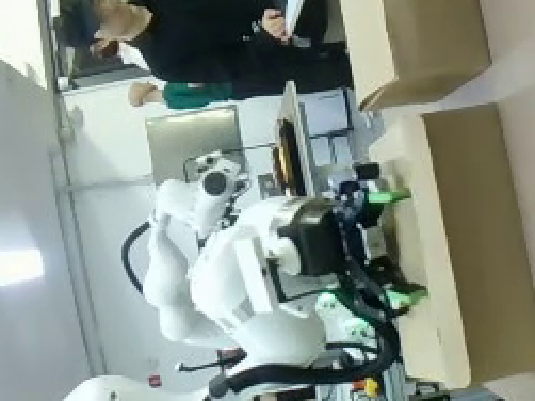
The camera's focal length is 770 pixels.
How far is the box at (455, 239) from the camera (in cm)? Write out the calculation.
True size ≈ 23.3 cm
Opposite edges: (436, 114), (478, 382)
Size in pixels = √((478 - 436)² + (382 - 114)²) = 271 px
Distance = focal length · true size / size in pixels = 770 · 23.3 / 271 = 66.2 cm
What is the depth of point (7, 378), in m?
4.084
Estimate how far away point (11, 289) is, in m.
4.520
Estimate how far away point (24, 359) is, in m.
4.479
